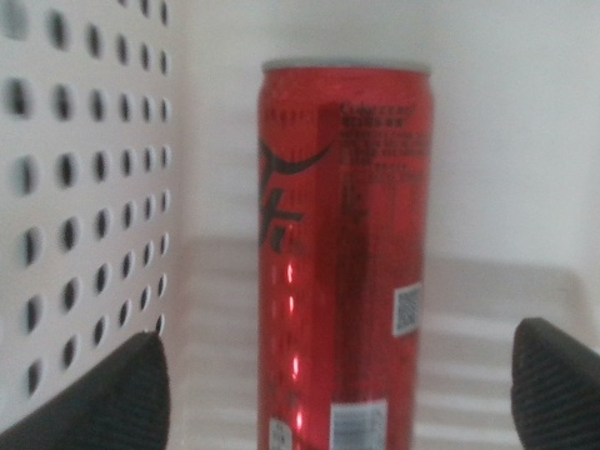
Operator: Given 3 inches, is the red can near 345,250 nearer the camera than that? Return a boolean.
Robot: False
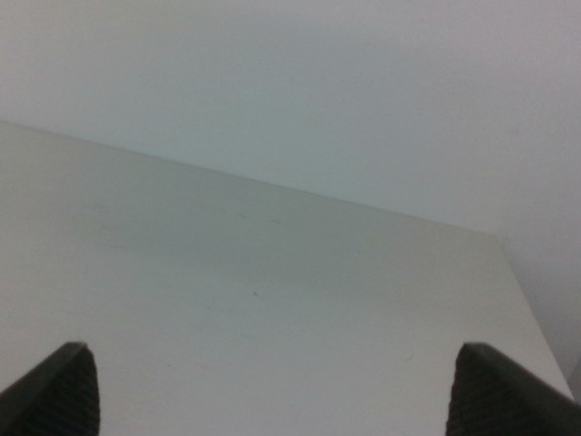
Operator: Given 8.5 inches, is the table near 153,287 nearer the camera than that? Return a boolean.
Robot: False
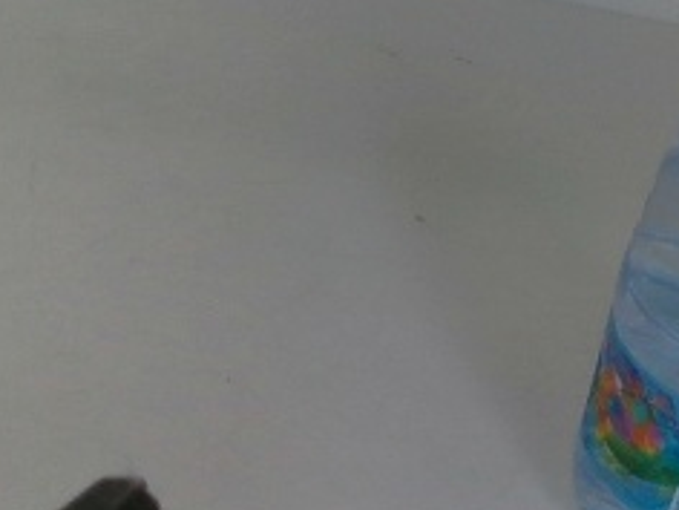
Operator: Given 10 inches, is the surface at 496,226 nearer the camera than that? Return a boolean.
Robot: False
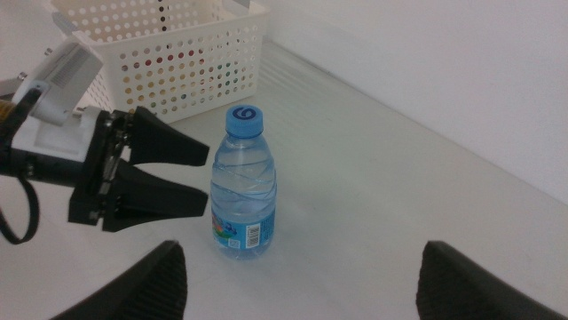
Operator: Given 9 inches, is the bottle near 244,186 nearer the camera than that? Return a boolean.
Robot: False
